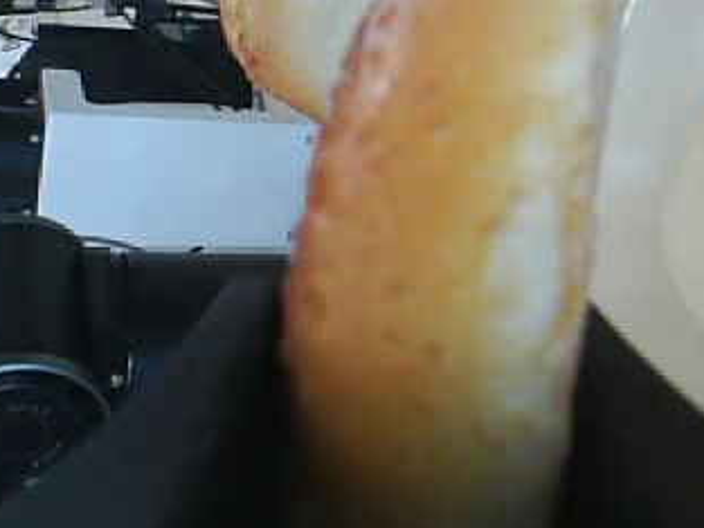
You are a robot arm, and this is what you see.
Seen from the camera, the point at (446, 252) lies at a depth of 8.5 centimetres.
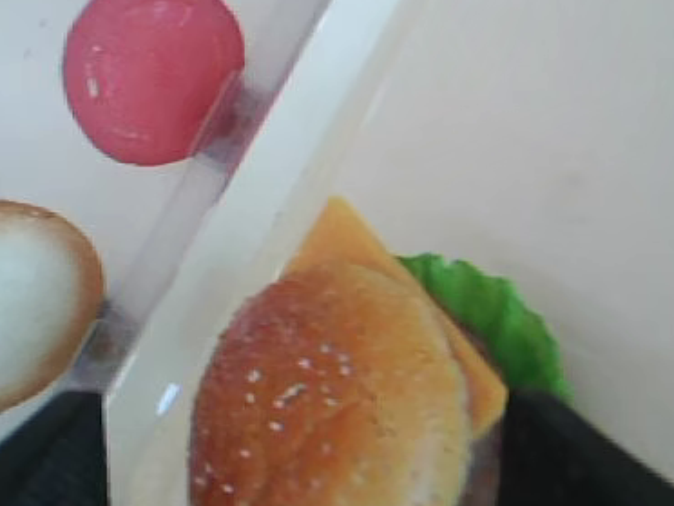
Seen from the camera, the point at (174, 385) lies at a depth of 36.3 centimetres.
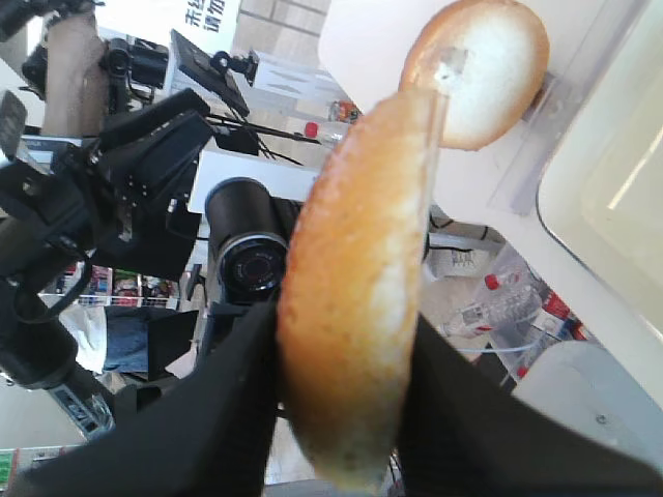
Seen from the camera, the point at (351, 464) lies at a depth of 9.6 centimetres.
